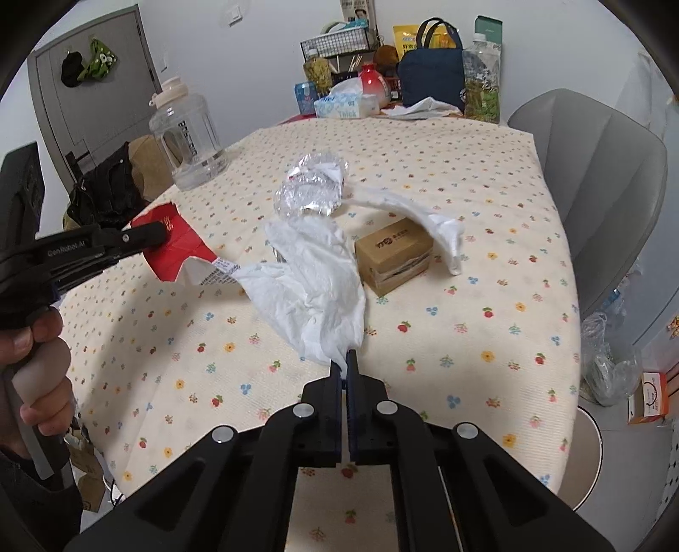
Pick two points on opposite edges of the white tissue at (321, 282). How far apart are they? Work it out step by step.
Real size ≈ 6.4 cm
Opposite edges: (273, 328), (352, 253)
Apparent size = √((352 − 273)² + (328 − 253)²) = 109 px
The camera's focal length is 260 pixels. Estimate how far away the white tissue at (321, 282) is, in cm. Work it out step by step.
Depth = focal length × real size ÷ apparent size = 260 × 6.4 ÷ 109 = 15.3 cm
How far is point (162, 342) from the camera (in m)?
0.177
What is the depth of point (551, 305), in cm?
13.8
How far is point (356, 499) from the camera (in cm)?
9.4
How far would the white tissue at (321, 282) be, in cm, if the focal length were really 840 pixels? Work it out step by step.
Depth = focal length × real size ÷ apparent size = 840 × 6.4 ÷ 109 = 49.3 cm
